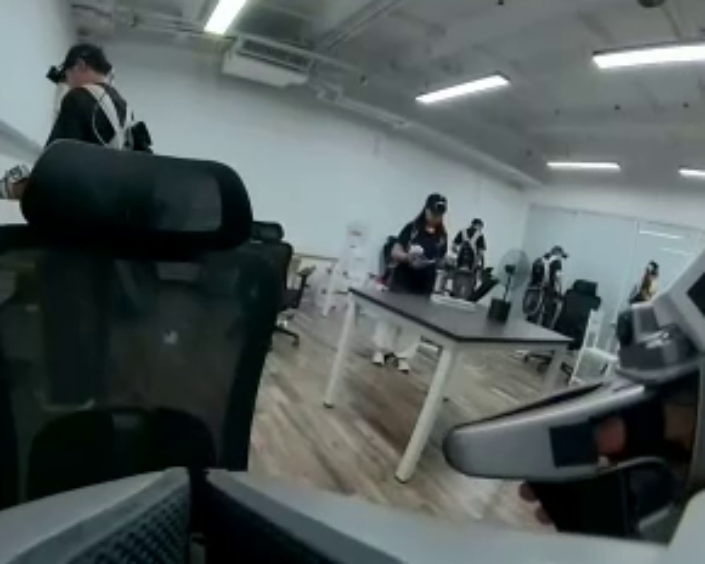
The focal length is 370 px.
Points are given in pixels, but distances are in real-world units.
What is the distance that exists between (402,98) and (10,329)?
5340 millimetres

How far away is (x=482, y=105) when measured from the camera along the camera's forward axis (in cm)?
552.7

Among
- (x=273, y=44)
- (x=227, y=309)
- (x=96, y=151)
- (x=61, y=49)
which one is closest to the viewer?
(x=96, y=151)

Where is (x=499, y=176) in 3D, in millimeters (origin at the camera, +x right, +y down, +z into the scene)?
(2655, -1819, 6786)

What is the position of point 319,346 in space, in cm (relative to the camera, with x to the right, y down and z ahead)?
(-26.8, 55.9, 323.1)

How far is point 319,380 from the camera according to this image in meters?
2.529

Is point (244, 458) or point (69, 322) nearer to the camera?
point (69, 322)

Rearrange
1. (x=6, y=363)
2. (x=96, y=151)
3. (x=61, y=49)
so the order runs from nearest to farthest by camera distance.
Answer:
(x=6, y=363) < (x=96, y=151) < (x=61, y=49)

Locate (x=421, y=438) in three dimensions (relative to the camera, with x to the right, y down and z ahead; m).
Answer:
(0.331, 0.672, 1.628)

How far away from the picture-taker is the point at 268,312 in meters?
0.613

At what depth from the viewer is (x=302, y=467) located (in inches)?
60.30

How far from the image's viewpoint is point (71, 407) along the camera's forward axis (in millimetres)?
403

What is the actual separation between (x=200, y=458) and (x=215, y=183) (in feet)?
1.477

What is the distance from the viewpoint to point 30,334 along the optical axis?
367 mm

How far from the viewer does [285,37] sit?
13.058ft

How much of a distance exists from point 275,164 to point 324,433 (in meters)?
3.544

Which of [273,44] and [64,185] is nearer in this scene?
[64,185]

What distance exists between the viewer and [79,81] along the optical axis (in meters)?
1.136

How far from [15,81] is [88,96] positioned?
4.049 feet

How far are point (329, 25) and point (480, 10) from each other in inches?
61.68

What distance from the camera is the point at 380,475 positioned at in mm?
1666

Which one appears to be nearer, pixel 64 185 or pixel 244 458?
pixel 64 185

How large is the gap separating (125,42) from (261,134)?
199.3 centimetres
